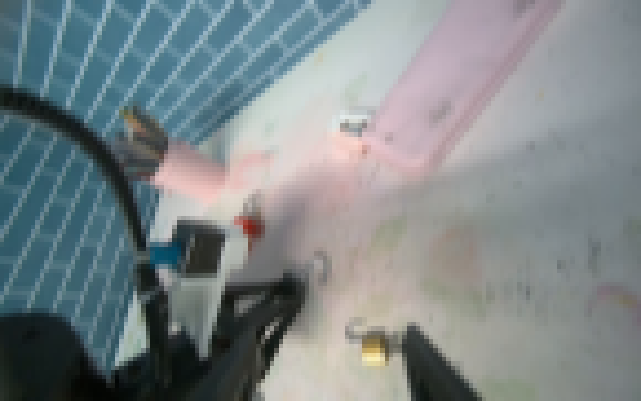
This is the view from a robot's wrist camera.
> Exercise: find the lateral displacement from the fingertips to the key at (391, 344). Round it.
right: 6 cm
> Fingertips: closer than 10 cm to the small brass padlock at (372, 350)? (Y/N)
N
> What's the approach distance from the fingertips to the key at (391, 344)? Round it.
7 cm
